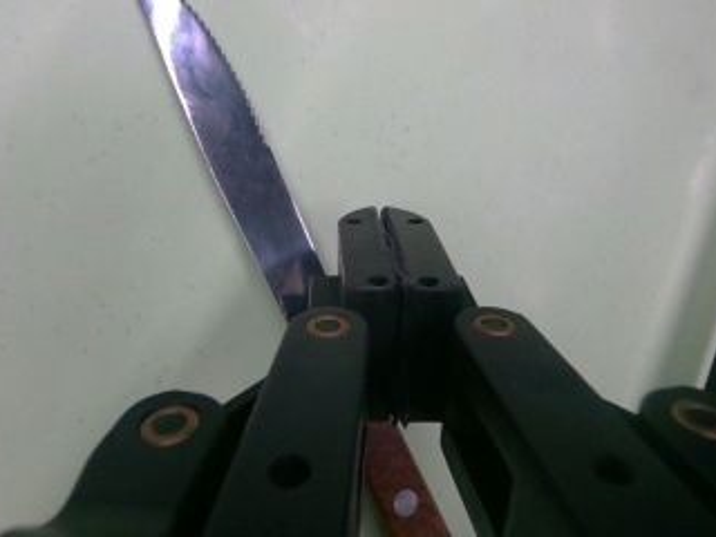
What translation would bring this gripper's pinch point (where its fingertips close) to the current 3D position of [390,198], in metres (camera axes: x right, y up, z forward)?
(0.001, 0.020, 0.015)

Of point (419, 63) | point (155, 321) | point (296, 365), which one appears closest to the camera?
point (296, 365)

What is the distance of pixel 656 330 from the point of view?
146 millimetres

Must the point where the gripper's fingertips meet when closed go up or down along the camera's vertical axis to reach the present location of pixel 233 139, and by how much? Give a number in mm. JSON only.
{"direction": "up", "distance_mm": 33}

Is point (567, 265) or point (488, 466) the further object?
point (567, 265)

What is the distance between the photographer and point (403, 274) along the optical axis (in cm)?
8.2

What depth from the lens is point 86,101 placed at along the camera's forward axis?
109 millimetres

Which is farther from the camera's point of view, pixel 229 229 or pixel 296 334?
pixel 229 229

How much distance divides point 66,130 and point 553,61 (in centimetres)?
13.2

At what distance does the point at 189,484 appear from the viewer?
0.157 feet

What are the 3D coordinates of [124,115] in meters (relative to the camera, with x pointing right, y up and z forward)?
(-0.055, 0.036, 0.111)

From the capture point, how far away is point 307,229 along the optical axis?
0.395ft

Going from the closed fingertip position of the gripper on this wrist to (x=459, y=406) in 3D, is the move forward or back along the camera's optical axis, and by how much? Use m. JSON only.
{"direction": "back", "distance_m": 0.037}

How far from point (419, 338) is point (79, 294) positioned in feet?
0.254

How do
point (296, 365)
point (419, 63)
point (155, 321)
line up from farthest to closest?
point (419, 63) > point (155, 321) > point (296, 365)

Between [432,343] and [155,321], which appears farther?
[155,321]

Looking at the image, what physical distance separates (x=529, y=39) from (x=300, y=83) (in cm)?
7.0

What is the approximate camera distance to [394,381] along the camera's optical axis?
0.265 feet

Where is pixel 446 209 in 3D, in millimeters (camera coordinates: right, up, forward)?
(24, 16, 131)

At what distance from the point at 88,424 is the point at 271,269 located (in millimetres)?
53

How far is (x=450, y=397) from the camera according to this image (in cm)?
7.8

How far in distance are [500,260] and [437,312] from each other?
6.3 centimetres

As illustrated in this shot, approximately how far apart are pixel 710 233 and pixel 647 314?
0.033m

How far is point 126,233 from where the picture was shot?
110 mm

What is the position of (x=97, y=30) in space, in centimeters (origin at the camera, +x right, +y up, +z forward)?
(-6.1, 5.6, 11.1)

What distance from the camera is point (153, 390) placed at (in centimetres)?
10.9

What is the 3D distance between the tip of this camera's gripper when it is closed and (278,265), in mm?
27
